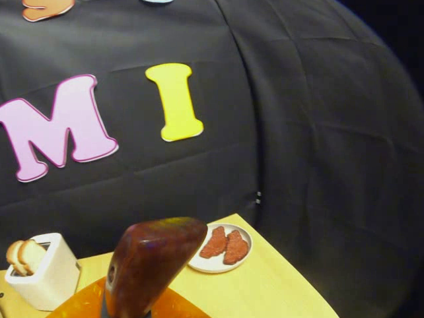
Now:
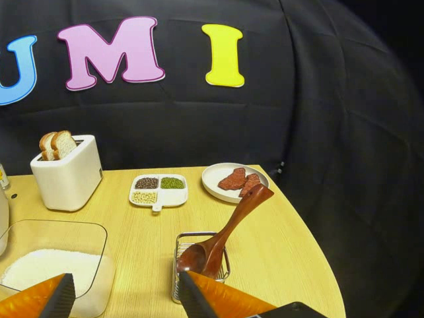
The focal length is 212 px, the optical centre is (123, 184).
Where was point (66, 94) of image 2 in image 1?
[20, 185]
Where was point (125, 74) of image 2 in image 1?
[76, 154]
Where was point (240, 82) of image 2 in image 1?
[199, 129]
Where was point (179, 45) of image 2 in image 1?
[126, 103]
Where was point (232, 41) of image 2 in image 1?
[182, 81]
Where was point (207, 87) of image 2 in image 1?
[165, 145]
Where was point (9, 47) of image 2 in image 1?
out of view
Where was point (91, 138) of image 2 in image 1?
[57, 237]
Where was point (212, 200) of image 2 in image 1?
[196, 274]
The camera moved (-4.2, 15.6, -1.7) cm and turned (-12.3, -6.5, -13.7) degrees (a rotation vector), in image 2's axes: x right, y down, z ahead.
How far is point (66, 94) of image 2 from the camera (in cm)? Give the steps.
In image 1: (20, 185)
Lens distortion: too large to triangulate
Depth by eye ≈ 68.2 cm
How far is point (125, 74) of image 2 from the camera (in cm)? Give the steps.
In image 1: (76, 154)
Lens distortion: too large to triangulate
Depth by eye ≈ 64.4 cm
